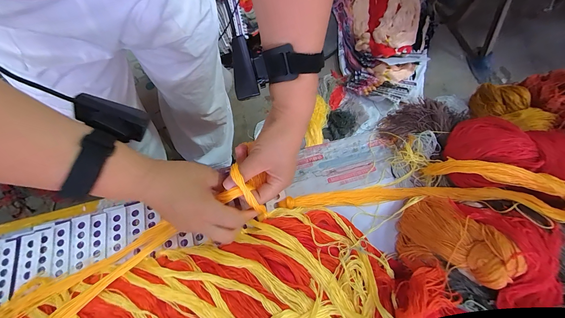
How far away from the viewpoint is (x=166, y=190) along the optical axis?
26.3 cm

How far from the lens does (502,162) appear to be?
292 millimetres

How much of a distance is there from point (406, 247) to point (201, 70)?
0.47 m

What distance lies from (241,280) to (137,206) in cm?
19.1

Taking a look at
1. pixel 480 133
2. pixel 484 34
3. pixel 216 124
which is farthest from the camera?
pixel 484 34

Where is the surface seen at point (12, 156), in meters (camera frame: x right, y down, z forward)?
(-0.224, -0.002, 0.203)

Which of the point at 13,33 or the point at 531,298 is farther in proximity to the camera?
the point at 13,33

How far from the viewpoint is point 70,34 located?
12.84 inches

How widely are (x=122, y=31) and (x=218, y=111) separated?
0.32 m

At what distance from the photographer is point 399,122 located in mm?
402

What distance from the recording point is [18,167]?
0.21m

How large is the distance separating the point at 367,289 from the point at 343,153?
19.4cm

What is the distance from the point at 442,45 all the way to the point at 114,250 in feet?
4.64

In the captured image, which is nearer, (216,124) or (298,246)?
(298,246)

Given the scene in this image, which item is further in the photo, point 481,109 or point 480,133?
point 481,109

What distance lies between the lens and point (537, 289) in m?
0.25

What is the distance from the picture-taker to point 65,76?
38.9cm

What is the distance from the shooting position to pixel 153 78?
1.691ft

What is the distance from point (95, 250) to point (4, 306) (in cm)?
11.1

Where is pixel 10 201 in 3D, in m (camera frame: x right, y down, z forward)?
(-1.137, 0.179, 1.029)

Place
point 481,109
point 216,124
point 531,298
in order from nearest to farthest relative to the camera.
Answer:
point 531,298 < point 481,109 < point 216,124

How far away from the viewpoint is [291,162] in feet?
0.97

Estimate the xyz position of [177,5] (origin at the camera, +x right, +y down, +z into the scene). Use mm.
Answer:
(-159, -232, 371)
